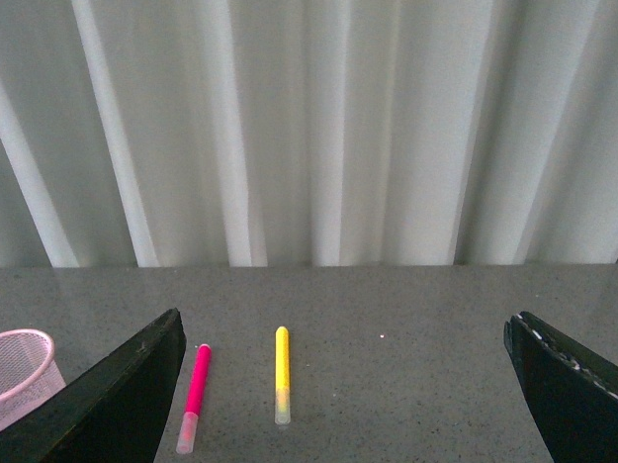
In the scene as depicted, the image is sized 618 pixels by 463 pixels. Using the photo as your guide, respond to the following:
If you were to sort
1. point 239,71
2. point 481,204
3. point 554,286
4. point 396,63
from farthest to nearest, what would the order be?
point 481,204 > point 554,286 > point 396,63 > point 239,71

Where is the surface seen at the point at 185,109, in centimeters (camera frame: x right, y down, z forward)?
(-18.2, -18.0, 57.7)

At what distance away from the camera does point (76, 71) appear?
0.544m

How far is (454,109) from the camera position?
544mm

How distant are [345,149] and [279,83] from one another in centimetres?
13.0

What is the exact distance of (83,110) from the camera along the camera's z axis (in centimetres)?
57.4

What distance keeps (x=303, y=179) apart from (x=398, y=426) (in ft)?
1.242

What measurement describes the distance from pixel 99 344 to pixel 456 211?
546 mm

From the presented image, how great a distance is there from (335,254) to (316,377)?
251 mm

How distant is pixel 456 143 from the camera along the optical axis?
56.7cm

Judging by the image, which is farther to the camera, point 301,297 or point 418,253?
point 418,253

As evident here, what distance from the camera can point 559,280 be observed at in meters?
0.619

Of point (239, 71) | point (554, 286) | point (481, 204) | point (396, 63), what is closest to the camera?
point (239, 71)

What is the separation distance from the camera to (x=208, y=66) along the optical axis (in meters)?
0.525

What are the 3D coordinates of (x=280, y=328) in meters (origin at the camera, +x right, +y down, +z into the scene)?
(-0.037, 0.124, 0.502)

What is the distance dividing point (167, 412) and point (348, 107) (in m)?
0.495

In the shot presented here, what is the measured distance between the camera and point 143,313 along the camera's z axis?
556 millimetres

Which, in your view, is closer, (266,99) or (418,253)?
(266,99)

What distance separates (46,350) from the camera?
1.204ft

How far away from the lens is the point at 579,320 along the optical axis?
538 mm

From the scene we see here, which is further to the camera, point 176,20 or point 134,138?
point 134,138

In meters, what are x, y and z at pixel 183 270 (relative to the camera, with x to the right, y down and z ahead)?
(-0.209, 0.065, 0.653)

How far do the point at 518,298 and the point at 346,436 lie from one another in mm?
351
